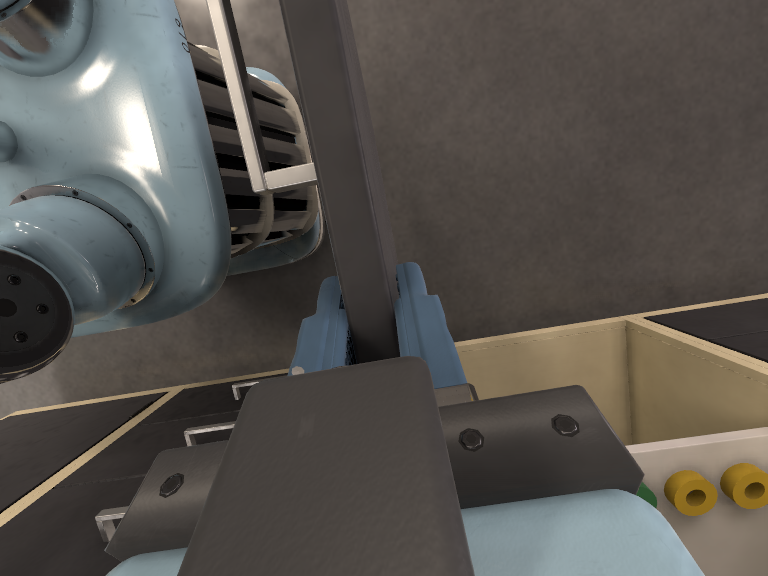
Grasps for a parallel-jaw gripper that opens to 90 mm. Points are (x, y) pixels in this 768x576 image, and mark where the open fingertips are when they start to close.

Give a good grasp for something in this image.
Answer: [[666, 508], [710, 473]]

